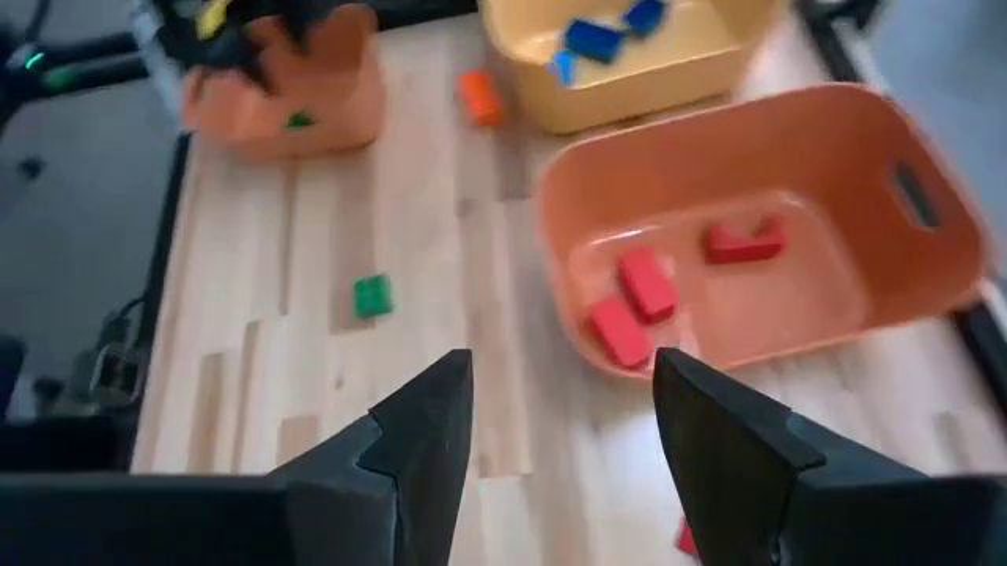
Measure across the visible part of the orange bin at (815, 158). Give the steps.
Physical size ≈ 20.5 cm
Edges: (732, 106), (789, 353)
Apparent size = √((789 − 732)² + (353 − 106)²) = 253 px
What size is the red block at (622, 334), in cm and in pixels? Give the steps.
Physical size ≈ 6.0 cm
Edges: (602, 301), (640, 364)
Apparent size = √((640 − 602)² + (364 − 301)²) = 74 px
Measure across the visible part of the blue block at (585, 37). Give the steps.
Physical size ≈ 6.4 cm
Edges: (565, 31), (619, 49)
Apparent size = √((619 − 565)² + (49 − 31)²) = 57 px
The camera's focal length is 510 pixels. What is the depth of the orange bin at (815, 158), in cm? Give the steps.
Depth = focal length × physical size ÷ apparent size = 510 × 20.5 ÷ 253 = 41.3 cm
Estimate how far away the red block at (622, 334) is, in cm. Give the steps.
Depth = focal length × physical size ÷ apparent size = 510 × 6.0 ÷ 74 = 41.4 cm
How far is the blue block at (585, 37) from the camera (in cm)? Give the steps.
Depth = focal length × physical size ÷ apparent size = 510 × 6.4 ÷ 57 = 57.3 cm
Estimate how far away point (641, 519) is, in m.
0.386
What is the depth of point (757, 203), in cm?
47.2
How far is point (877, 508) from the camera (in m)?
0.047
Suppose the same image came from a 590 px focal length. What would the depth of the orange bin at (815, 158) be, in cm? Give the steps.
Depth = focal length × physical size ÷ apparent size = 590 × 20.5 ÷ 253 = 47.8 cm
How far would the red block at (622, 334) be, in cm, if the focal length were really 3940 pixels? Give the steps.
Depth = focal length × physical size ÷ apparent size = 3940 × 6.0 ÷ 74 = 319.5 cm
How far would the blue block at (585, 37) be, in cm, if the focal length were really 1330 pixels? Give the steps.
Depth = focal length × physical size ÷ apparent size = 1330 × 6.4 ÷ 57 = 149.3 cm
